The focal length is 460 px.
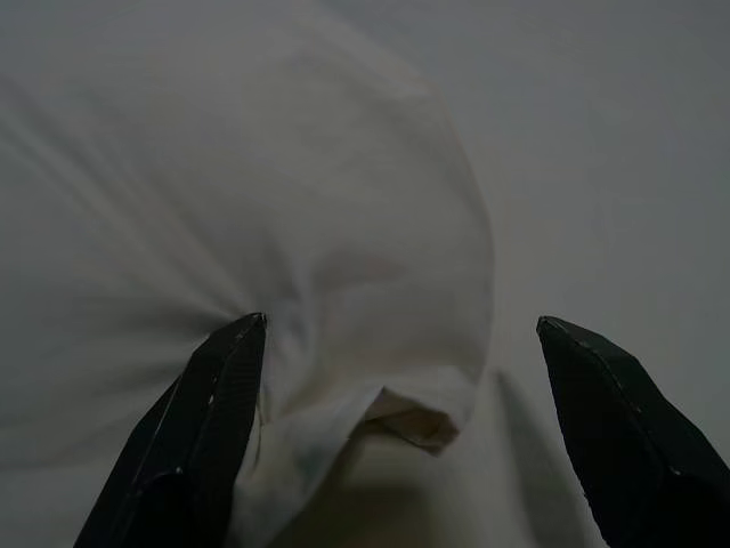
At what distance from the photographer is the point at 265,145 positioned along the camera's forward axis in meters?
0.12

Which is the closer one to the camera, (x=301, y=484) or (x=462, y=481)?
(x=301, y=484)

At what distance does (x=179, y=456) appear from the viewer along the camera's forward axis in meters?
0.07

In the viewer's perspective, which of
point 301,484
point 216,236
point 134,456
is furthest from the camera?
point 216,236

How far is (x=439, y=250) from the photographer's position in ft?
0.40

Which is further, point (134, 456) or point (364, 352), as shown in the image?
point (364, 352)

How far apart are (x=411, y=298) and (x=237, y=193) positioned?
5.0cm

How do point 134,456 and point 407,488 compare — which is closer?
point 134,456

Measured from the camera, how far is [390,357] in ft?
0.36

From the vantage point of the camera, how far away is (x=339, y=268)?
11.4 cm

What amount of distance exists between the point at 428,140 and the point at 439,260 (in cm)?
3.7

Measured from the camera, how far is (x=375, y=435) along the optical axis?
0.10 metres

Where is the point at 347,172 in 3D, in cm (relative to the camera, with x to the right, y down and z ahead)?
(-0.5, -2.5, 12.4)

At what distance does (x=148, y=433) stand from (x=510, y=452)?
0.287ft

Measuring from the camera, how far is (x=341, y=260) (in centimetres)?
11.5

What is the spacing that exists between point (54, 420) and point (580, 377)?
10.8 centimetres

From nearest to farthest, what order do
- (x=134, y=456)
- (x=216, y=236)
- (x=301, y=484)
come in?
(x=134, y=456)
(x=301, y=484)
(x=216, y=236)

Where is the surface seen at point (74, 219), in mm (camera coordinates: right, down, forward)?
(-67, -11, 107)

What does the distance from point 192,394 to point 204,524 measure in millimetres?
19

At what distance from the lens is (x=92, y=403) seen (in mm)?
96

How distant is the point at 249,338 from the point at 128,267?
3.6 centimetres

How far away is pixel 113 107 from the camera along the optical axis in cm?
11.7

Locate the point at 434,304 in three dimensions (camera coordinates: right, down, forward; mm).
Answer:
(18, 9, 117)
